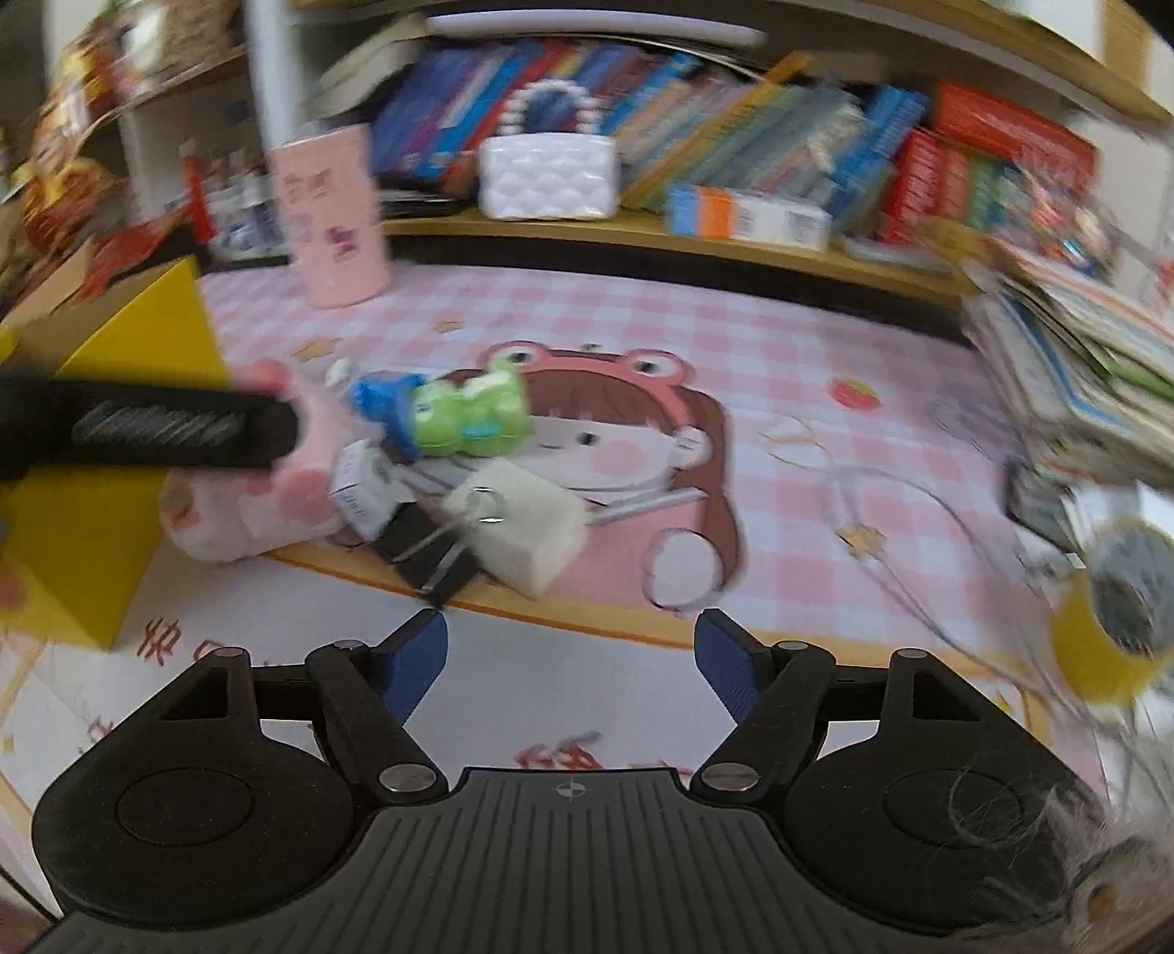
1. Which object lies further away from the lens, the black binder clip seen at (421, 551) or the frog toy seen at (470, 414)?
The frog toy
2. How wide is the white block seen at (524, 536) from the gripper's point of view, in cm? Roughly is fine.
6 centimetres
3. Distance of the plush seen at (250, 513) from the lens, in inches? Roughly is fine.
8 inches
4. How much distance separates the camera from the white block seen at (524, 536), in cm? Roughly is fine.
22 centimetres
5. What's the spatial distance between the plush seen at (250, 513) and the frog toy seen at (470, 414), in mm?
118 millimetres
